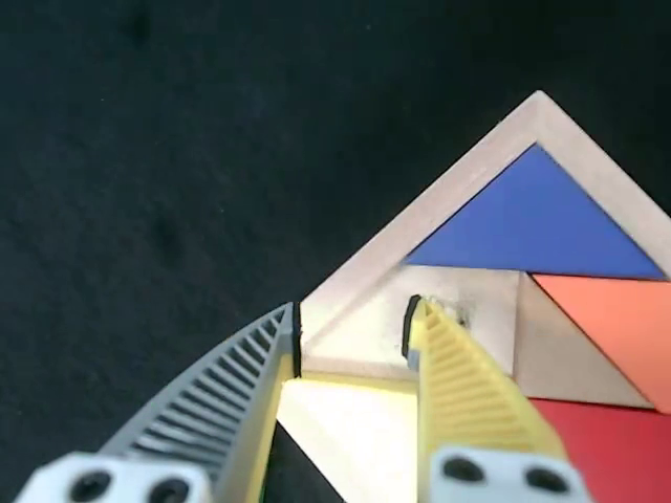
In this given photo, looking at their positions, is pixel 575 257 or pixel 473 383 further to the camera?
pixel 575 257

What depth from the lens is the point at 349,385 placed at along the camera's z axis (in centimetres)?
14.7

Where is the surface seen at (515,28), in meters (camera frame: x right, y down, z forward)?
(0.053, -0.061, 0.134)

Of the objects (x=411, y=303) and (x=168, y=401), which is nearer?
(x=168, y=401)

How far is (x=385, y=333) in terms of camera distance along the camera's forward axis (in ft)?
0.48

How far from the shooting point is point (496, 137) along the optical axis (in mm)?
135

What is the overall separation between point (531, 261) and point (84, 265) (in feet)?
0.47

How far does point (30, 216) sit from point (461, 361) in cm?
15.1

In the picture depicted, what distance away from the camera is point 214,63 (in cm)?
15.1

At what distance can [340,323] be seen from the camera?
5.81 inches

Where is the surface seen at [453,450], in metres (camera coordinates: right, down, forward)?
(0.021, 0.033, 0.077)

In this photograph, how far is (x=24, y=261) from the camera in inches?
6.64

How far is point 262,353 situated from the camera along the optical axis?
0.351 ft

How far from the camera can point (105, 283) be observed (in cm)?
16.4

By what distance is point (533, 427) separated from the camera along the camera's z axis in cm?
8.5

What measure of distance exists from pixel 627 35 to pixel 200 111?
4.89 inches

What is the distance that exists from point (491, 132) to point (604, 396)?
0.262 ft

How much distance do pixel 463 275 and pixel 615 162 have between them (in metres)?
0.05

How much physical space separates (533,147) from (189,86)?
0.11 meters

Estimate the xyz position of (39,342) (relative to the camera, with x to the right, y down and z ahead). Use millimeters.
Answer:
(-101, 34, 171)

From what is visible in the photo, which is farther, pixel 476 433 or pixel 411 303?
pixel 411 303
